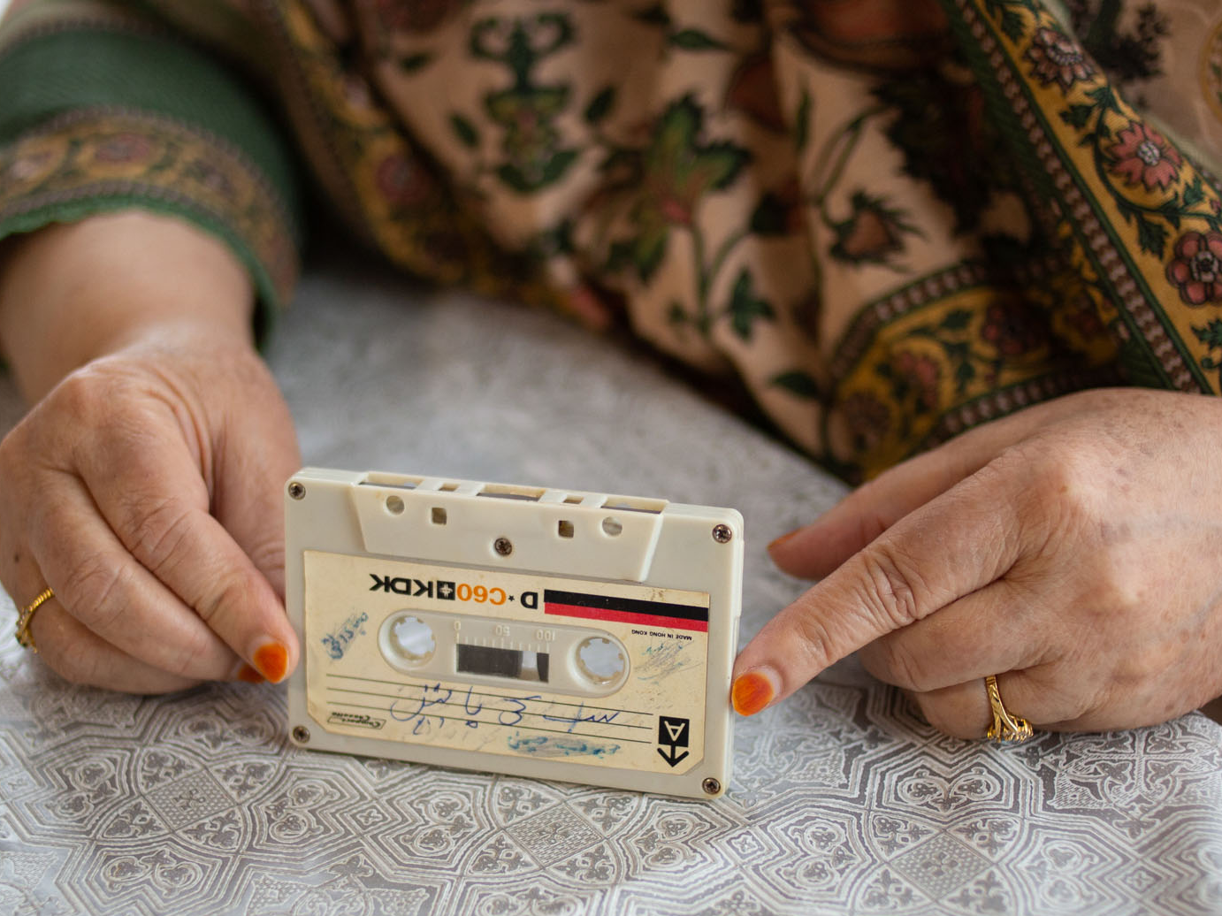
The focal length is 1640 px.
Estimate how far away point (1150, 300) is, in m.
0.392
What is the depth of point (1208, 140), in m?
0.408
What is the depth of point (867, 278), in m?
0.450
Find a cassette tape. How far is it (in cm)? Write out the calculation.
Position in the image: (515, 629)
Edges: (286, 587), (731, 667)
Apparent span = sqrt((731 - 286)**2 + (667 - 587)**2) = 452 px
Actual span ~ 10.0 cm
Depth = focal length * actual span / apparent span = 1640 * 10.0 / 452 = 36.3 cm
